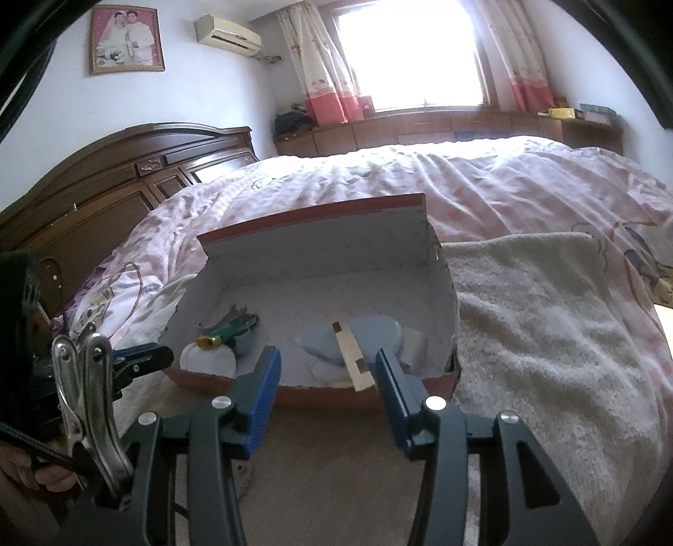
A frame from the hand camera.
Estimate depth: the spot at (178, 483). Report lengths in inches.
Around 6.1 inches

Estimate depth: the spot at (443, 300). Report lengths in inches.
Around 8.1 inches

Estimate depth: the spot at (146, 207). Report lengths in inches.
Around 36.0 inches

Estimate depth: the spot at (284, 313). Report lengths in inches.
Around 11.2 inches

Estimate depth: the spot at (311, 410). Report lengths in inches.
Around 7.4 inches

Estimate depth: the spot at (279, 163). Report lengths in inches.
Around 46.5 inches

